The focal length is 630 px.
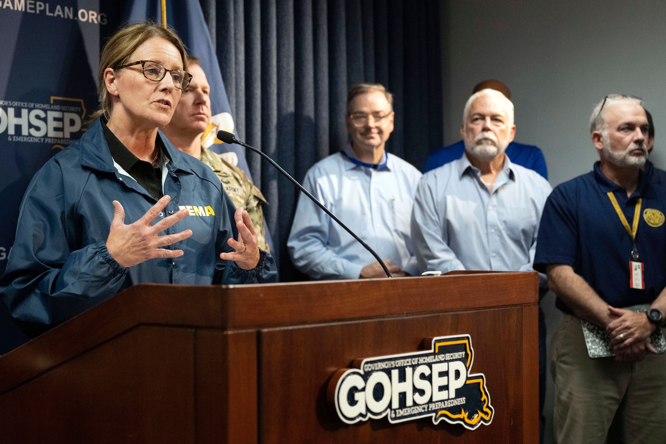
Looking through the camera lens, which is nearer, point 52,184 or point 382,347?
point 382,347

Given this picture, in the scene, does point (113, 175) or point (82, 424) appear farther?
point (113, 175)

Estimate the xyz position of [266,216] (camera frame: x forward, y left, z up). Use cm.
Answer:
(316, 33, 3)

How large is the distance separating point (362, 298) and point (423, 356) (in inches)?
5.7

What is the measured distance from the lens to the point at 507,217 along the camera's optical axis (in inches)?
109

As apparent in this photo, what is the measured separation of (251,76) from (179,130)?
73cm

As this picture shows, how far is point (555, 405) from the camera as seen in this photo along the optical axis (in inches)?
102

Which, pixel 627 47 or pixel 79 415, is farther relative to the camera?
pixel 627 47

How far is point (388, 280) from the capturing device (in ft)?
3.40

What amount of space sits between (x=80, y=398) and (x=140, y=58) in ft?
3.20

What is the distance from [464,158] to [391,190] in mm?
421

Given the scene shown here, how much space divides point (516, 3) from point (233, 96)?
1942mm

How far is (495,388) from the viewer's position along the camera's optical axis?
46.3 inches

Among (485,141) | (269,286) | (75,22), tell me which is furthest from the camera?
(485,141)

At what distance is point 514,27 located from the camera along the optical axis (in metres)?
3.86

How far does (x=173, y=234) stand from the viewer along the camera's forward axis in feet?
4.24

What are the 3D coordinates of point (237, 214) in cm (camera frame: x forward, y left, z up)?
(140, 21, 2)

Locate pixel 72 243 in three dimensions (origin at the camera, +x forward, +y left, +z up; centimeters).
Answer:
(148, 61, -5)

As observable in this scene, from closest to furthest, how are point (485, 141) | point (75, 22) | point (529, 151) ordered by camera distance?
point (75, 22)
point (485, 141)
point (529, 151)

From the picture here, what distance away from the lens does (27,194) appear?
4.86 ft

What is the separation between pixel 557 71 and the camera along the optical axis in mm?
3637

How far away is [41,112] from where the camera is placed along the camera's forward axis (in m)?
2.17

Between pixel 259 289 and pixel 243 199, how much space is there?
181 cm
